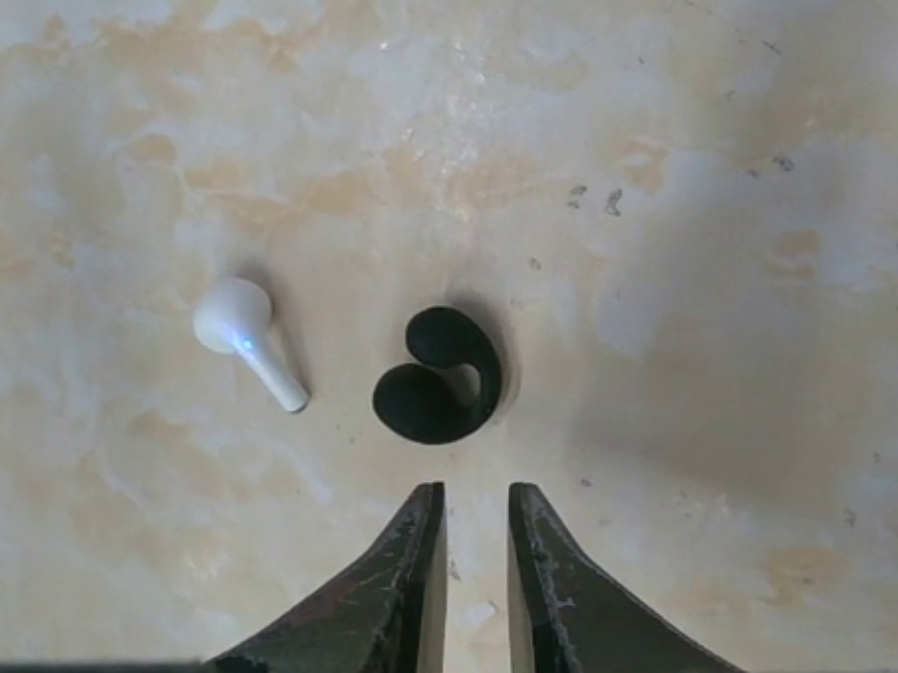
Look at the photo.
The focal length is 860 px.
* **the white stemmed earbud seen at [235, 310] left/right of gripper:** Left.
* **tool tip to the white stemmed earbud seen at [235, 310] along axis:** 46 millimeters.
